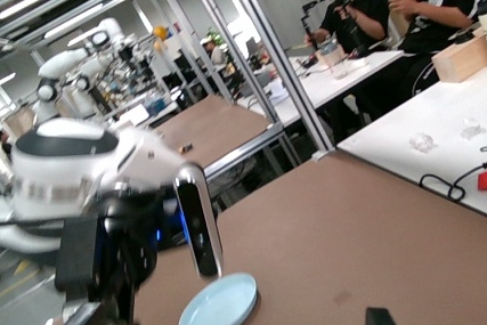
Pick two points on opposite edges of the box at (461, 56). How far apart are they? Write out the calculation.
True span ≈ 11.6 cm
Edges: (454, 43), (472, 75)
Apparent span = sqrt((472 - 454)^2 + (75 - 43)^2) = 37 px
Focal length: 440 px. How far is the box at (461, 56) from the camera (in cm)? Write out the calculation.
Depth = focal length * true span / apparent span = 440 * 11.6 / 37 = 137.9 cm
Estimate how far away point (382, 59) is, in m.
2.253
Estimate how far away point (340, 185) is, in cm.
117.1
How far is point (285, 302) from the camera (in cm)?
84.4
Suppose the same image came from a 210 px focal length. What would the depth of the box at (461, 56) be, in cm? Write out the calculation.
Depth = focal length * true span / apparent span = 210 * 11.6 / 37 = 65.8 cm
